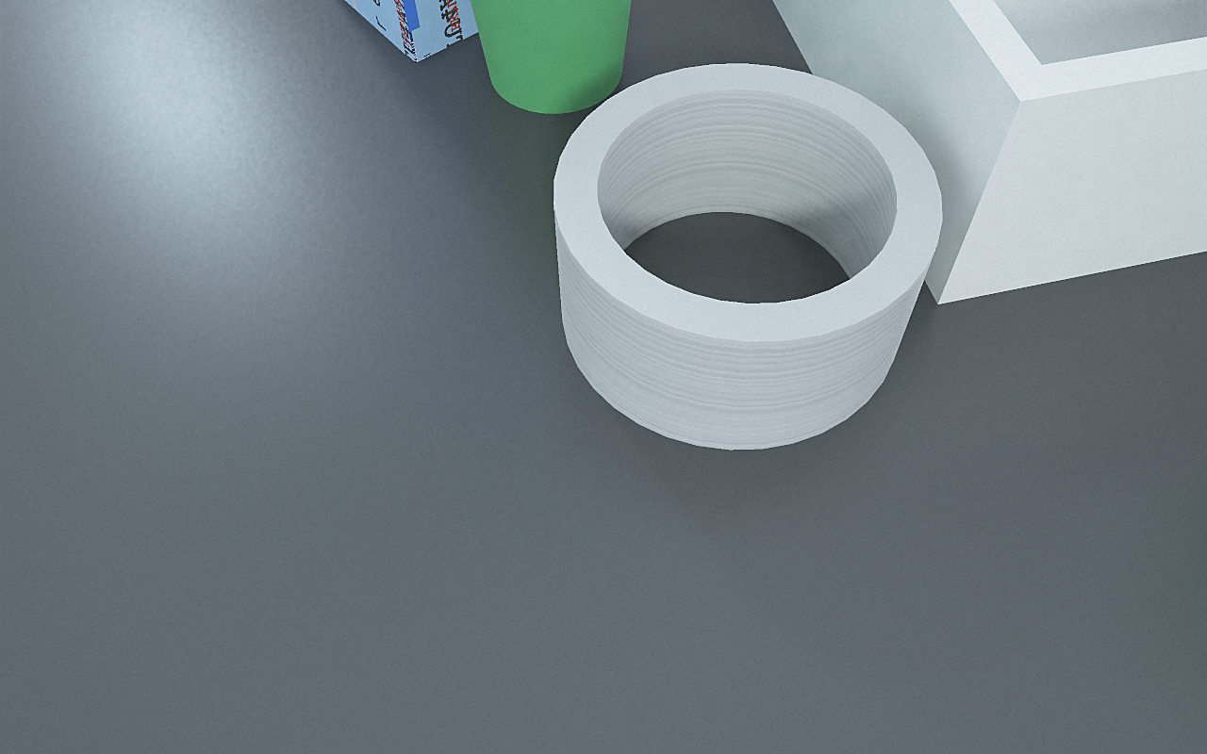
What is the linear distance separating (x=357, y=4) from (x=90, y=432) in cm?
18.9

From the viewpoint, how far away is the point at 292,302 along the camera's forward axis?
0.991ft

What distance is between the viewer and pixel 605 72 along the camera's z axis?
1.121 ft

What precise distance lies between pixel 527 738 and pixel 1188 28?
335 millimetres

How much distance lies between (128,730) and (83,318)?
0.13 m

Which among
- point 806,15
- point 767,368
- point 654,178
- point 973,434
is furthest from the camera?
point 806,15

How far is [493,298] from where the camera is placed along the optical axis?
30.2 centimetres

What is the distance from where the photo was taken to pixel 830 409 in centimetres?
26.5

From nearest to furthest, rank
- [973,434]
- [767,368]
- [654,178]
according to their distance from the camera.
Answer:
[767,368], [973,434], [654,178]

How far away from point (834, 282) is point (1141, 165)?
0.09 m

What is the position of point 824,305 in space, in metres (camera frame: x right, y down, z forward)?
(0.052, -0.017, 0.238)

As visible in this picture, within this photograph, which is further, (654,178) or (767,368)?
(654,178)

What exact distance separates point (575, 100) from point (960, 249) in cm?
13.8

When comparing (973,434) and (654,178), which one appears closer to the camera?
(973,434)

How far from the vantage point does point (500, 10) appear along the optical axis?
0.32 metres

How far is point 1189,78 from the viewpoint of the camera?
24.4 centimetres

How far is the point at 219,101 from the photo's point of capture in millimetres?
354

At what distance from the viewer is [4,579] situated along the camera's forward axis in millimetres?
253

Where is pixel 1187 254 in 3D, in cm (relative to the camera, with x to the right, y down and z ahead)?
(17.6, -3.7, 30.8)

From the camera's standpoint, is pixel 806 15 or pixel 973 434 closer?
pixel 973 434

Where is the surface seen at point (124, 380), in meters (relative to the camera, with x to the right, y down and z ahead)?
(-0.135, 0.001, 0.287)

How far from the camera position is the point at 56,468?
0.888 ft

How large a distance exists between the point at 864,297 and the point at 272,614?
16.0 cm
